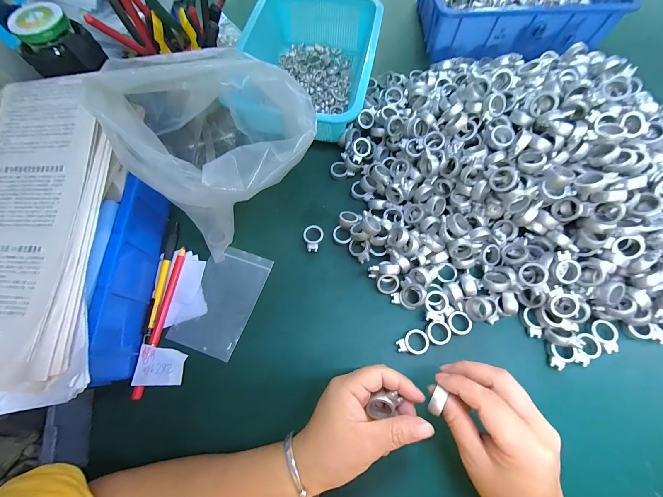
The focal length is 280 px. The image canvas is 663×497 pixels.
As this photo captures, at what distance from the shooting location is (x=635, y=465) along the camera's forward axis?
270mm

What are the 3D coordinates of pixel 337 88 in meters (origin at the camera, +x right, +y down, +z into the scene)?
(0.010, -0.256, 0.446)

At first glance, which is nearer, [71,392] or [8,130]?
[71,392]

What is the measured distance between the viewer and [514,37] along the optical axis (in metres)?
0.444

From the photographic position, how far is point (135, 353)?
0.311 meters

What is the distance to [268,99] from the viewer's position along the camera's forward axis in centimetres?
28.9

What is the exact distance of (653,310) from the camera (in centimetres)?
29.8

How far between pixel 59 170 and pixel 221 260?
0.563ft

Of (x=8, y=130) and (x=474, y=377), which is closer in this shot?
(x=474, y=377)

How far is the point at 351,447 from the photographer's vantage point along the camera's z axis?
21.3 centimetres

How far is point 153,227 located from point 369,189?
0.281 meters

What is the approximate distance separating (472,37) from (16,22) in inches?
22.05

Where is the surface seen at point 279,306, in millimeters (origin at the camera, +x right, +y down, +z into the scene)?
(-63, 71, 337)

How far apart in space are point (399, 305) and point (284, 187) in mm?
221

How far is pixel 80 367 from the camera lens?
22.4cm

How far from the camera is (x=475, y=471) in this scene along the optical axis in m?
0.212

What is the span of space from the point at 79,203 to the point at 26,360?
0.436ft

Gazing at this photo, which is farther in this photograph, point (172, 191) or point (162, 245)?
point (162, 245)

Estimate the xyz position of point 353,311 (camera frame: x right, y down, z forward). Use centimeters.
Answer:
(2.6, 7.5, 32.9)

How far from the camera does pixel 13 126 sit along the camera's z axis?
27.0 cm

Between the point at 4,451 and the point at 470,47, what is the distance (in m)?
0.743

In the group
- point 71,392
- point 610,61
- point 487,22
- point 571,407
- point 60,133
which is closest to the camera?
point 71,392

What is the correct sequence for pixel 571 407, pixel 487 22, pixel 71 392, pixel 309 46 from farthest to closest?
pixel 309 46 → pixel 487 22 → pixel 571 407 → pixel 71 392
